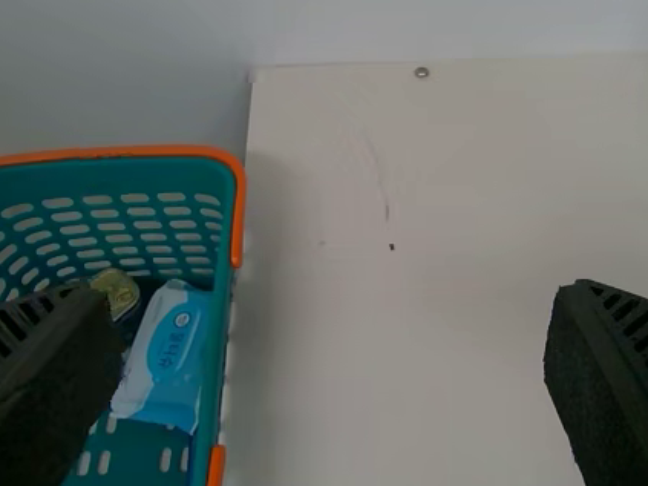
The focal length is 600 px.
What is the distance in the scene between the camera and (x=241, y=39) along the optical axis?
1.913ft

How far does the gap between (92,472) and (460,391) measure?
0.344m

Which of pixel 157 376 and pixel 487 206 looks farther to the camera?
pixel 157 376

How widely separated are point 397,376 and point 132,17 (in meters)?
0.404

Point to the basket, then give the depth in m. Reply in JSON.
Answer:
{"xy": [238, 203], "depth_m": 0.444}

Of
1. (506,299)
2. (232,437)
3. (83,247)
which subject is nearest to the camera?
(232,437)

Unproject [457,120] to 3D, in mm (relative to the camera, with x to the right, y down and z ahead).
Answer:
(125, -115, 552)

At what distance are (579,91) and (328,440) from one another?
0.403 metres

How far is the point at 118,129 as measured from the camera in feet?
2.251

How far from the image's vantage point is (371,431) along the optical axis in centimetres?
40.9

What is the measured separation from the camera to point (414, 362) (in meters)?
0.432

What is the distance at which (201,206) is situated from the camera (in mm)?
540

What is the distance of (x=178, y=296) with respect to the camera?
0.583 meters

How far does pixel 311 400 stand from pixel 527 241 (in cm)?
21.4

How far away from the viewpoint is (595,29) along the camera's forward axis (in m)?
0.562

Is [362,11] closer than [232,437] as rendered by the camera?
No

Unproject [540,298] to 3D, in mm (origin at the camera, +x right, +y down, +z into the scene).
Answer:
(167, 43, 449)

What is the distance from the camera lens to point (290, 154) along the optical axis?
547mm
